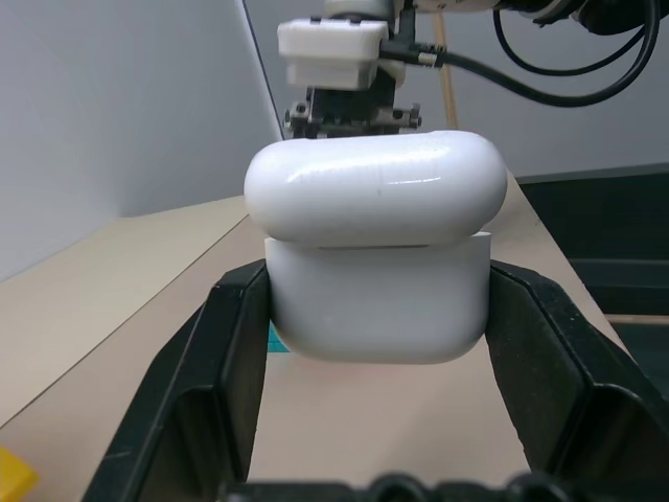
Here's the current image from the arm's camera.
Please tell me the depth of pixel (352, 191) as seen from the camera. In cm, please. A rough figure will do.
7
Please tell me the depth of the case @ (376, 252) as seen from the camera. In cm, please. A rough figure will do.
8
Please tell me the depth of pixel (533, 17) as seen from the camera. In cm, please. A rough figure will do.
30
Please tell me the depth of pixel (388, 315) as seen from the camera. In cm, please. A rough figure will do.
9
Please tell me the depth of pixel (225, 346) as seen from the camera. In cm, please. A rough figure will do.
7
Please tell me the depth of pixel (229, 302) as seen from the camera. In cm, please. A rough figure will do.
8
